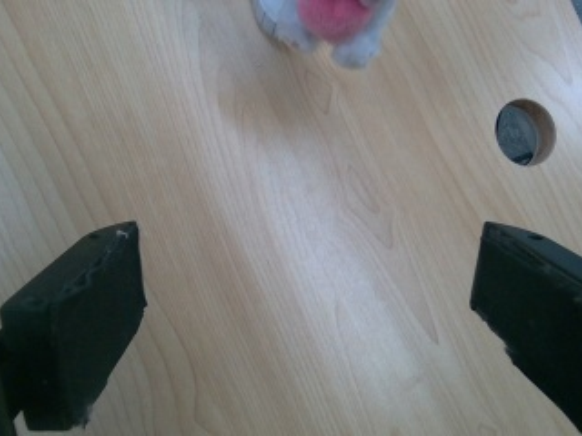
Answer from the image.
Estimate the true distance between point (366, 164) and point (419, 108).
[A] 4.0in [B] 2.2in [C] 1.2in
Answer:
[B]
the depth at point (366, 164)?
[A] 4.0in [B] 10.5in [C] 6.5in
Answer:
[B]
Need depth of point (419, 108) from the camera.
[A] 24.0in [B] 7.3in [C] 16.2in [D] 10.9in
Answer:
[D]
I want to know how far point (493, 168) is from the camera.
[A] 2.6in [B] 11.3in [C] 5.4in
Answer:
[B]
